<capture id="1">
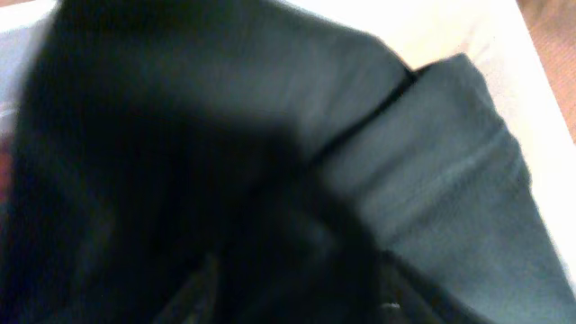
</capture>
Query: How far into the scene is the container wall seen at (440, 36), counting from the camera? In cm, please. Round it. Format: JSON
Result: {"result_cm": 29}
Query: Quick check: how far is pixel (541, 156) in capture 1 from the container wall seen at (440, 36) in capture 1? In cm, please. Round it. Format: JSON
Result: {"result_cm": 17}
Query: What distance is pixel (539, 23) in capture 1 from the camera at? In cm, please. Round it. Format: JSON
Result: {"result_cm": 33}
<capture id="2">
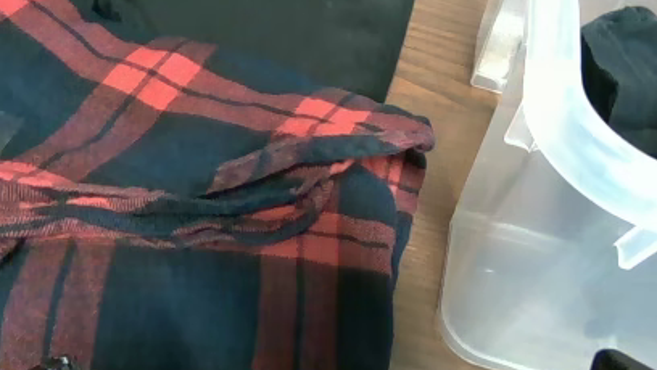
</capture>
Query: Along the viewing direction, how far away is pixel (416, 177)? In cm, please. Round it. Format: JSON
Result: {"result_cm": 25}
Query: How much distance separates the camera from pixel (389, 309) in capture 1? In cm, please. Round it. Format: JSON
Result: {"result_cm": 8}
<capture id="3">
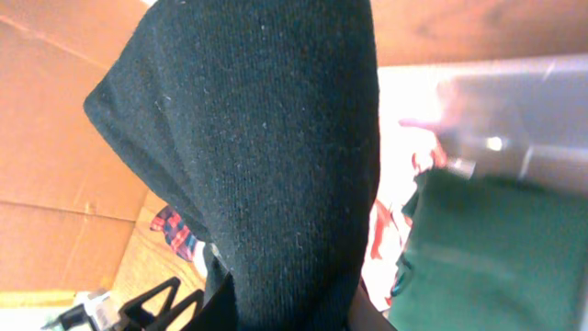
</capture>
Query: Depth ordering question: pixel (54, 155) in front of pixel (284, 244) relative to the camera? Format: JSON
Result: {"result": false}
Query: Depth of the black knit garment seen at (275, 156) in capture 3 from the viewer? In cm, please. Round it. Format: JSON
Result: {"result_cm": 6}
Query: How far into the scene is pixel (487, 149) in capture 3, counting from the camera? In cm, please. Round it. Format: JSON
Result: {"result_cm": 32}
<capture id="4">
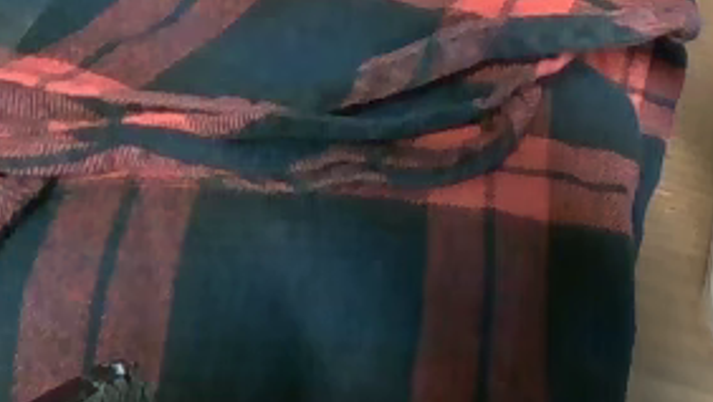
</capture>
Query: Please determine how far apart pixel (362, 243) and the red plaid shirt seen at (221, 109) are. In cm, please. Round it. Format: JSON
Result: {"result_cm": 5}
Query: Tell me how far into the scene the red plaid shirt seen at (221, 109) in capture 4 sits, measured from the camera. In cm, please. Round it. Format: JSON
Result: {"result_cm": 19}
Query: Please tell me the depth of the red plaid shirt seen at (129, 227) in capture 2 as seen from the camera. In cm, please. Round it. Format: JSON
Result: {"result_cm": 18}
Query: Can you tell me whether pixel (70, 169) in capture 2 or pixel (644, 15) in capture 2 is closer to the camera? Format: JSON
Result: {"result": "pixel (70, 169) in capture 2"}
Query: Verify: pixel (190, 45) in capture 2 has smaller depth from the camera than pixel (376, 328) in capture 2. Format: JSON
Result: {"result": false}
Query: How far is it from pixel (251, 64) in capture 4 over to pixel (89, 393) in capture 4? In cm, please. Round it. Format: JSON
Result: {"result_cm": 12}
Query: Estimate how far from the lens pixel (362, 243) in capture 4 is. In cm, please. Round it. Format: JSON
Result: {"result_cm": 18}
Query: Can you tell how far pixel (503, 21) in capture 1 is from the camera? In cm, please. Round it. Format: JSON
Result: {"result_cm": 31}
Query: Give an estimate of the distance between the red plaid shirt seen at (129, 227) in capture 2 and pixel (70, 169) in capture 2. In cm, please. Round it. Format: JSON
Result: {"result_cm": 4}
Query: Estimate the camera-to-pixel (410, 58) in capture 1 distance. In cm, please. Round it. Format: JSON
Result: {"result_cm": 28}
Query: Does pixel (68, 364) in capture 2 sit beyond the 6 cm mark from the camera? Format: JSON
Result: {"result": true}
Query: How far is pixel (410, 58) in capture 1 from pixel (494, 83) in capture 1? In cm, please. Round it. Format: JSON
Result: {"result_cm": 10}
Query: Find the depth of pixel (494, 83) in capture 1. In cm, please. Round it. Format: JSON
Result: {"result_cm": 30}
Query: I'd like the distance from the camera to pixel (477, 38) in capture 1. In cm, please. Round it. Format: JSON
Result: {"result_cm": 30}
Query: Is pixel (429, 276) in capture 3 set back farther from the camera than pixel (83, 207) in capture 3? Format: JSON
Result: {"result": false}
